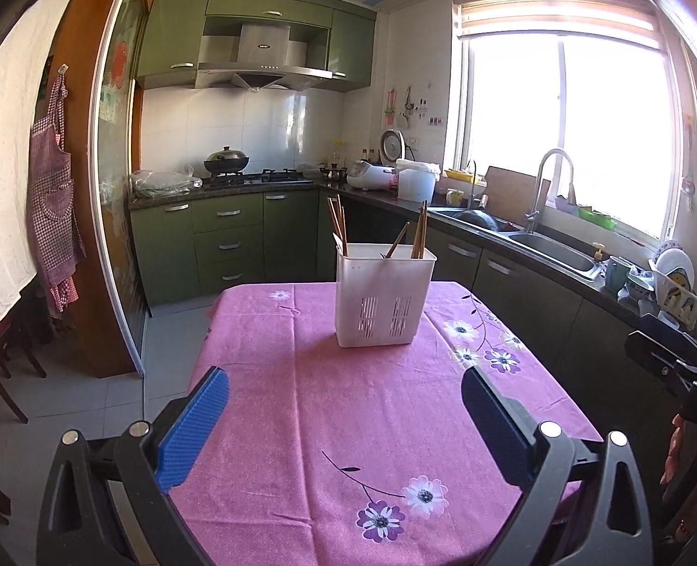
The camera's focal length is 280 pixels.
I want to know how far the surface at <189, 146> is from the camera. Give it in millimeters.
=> That's 1715 millimeters.
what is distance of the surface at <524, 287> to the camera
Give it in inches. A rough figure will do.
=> Approximately 31 inches.
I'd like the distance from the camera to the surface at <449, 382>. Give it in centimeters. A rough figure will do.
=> Its depth is about 39 centimeters.
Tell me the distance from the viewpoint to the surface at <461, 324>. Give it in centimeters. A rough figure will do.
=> Estimated at 54 centimeters.
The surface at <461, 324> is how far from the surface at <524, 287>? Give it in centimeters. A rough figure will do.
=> About 42 centimeters, straight-line.
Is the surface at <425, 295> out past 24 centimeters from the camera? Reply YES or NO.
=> YES
